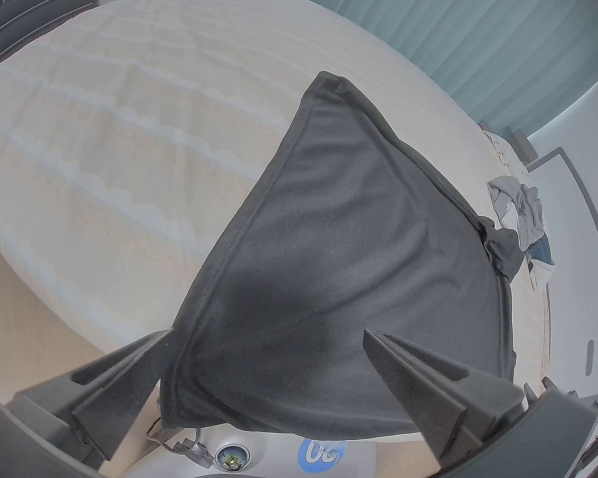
the spot at (266,186) camera depth: 7 in.
sensor-to-spot at (201,129) distance: 6 in.
farther item, the spot at (433,225) vs the spot at (334,307): The spot at (433,225).
viewer distance to the spot at (278,278): 6 in.
